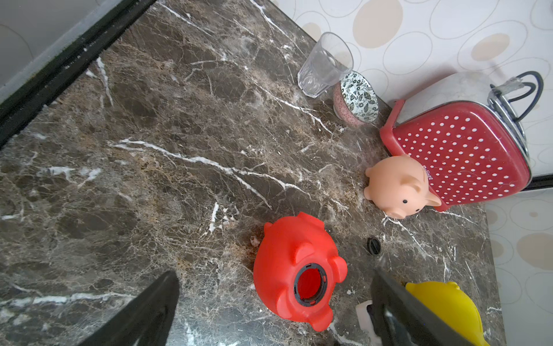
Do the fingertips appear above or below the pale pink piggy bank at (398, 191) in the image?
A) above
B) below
B) below
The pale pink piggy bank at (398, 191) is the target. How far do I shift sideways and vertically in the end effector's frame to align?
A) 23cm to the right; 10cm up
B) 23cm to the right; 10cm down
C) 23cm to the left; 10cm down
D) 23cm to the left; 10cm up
B) 23cm to the right; 10cm down
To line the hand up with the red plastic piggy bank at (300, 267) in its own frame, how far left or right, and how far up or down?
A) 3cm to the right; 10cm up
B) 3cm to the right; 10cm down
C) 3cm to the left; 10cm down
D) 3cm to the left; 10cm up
B) 3cm to the right; 10cm down
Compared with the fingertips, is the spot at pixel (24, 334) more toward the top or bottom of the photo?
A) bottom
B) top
A) bottom
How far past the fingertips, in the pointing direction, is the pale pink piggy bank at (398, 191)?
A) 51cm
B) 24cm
B) 24cm
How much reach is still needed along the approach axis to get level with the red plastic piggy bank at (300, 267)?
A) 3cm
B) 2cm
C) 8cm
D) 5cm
C) 8cm
